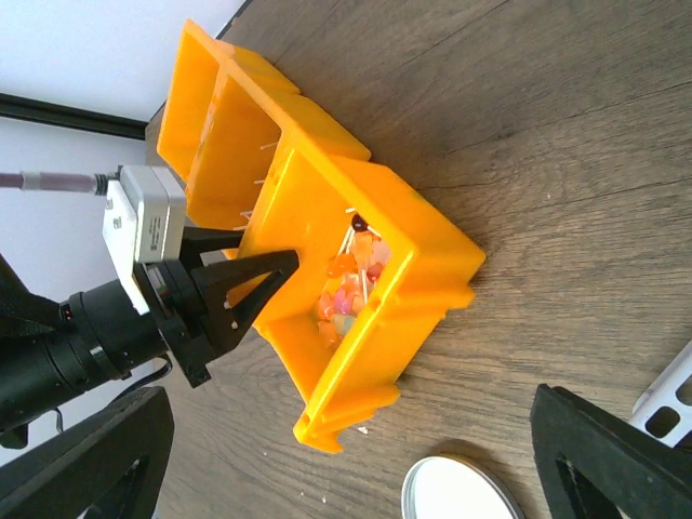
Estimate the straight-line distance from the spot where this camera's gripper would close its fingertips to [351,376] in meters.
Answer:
0.141

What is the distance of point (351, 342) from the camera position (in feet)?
0.706

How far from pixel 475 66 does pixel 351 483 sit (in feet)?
1.029

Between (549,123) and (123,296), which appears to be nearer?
(549,123)

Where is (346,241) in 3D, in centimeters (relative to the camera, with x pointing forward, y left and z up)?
(31.9, -0.2, 1.3)

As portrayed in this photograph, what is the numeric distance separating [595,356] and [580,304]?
2.5 cm

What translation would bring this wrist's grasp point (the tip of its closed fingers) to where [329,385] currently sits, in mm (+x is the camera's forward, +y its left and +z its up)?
(133, 9, -34)

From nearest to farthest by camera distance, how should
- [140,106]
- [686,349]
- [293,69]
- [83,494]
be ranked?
[83,494] → [686,349] → [293,69] → [140,106]

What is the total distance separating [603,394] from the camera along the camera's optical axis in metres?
0.197

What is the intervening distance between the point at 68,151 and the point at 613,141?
32.94 inches

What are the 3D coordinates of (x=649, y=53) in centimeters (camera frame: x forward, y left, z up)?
(18.3, -13.4, 9.0)

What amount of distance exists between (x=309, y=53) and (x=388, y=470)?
0.352m

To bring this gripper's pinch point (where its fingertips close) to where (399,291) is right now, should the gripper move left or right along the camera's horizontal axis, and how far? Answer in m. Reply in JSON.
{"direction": "right", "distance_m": 0.024}

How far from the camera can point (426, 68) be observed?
27.7 cm

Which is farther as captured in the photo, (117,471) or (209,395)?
(209,395)

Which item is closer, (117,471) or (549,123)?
(117,471)

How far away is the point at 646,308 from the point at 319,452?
28.0 cm

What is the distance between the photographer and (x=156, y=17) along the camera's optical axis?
522mm

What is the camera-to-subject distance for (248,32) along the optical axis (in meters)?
0.466

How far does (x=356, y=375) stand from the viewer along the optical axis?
0.771 ft

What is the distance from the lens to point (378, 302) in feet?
0.652

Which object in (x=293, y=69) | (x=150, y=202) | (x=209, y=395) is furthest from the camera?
(x=209, y=395)

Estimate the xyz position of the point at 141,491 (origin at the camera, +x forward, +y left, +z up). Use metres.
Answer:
(0.083, 0.040, -0.046)

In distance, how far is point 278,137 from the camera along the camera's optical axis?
0.384 meters

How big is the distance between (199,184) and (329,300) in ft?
0.524

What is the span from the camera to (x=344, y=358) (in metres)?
0.220

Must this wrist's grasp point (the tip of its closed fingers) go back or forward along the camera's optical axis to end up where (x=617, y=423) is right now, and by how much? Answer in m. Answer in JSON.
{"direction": "back", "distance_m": 0.023}
